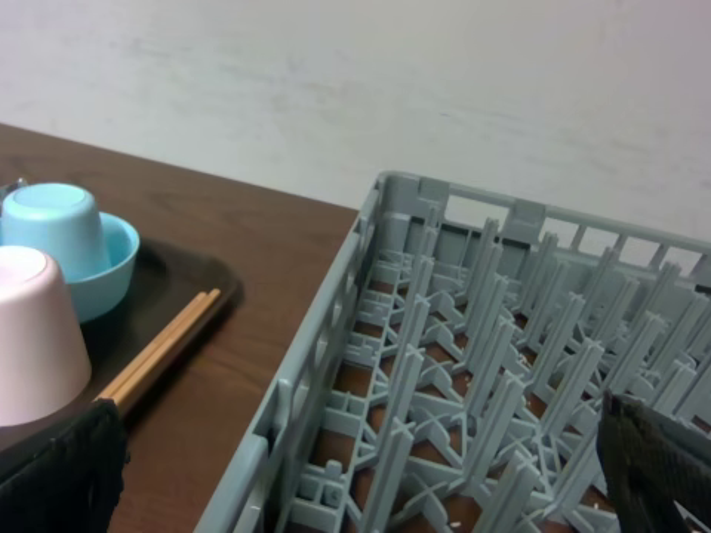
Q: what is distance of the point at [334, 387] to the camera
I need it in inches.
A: Approximately 13.1 inches.
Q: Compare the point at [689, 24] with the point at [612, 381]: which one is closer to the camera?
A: The point at [612, 381].
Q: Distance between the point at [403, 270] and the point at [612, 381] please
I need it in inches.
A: Approximately 7.8 inches.
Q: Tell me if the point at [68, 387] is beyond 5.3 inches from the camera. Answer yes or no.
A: Yes.
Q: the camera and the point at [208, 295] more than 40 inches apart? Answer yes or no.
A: No.
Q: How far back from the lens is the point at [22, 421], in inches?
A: Approximately 10.6 inches.
